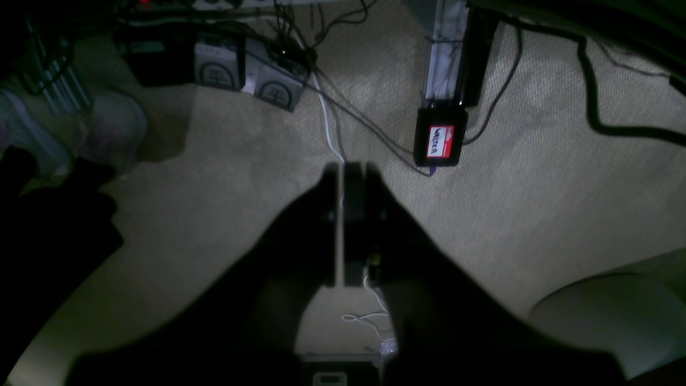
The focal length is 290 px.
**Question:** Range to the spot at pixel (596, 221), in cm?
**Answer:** 32.1

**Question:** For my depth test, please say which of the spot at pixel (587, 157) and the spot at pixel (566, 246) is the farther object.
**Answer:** spot at pixel (566, 246)

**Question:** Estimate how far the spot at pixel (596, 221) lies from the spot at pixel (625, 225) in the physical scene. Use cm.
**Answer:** 3.4

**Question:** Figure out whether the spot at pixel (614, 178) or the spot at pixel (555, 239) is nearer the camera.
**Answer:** spot at pixel (614, 178)

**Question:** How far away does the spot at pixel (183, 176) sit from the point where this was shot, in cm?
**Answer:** 30.3

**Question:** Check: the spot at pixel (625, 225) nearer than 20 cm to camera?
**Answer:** nope

